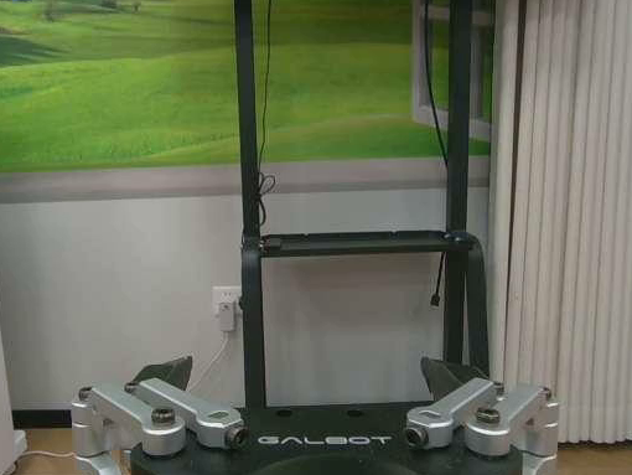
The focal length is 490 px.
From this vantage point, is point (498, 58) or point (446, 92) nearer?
point (498, 58)

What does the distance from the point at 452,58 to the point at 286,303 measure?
76.0cm

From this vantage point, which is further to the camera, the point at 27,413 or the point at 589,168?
the point at 27,413

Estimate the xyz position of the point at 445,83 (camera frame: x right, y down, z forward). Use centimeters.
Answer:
(33.6, -40.1, 130.7)

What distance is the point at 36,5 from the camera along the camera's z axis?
123.6 centimetres

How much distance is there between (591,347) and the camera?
4.147 ft

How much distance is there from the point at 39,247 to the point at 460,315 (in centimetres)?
117.3

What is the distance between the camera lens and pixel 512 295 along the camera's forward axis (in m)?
1.244

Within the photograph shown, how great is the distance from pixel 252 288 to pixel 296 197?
34.3 centimetres

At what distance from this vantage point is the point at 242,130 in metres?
1.174

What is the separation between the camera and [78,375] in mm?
1387

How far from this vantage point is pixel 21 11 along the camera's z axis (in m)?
1.236

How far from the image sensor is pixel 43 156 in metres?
1.291

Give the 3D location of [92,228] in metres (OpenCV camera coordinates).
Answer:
(-0.630, -0.024, 1.326)

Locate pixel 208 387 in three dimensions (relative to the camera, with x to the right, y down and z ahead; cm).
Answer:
(-31.9, 44.5, 140.5)

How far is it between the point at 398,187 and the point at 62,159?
92.3cm

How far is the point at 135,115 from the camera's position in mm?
1287

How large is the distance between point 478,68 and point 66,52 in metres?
1.080

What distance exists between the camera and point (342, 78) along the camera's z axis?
129.4 centimetres

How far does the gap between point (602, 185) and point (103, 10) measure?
1.326 m
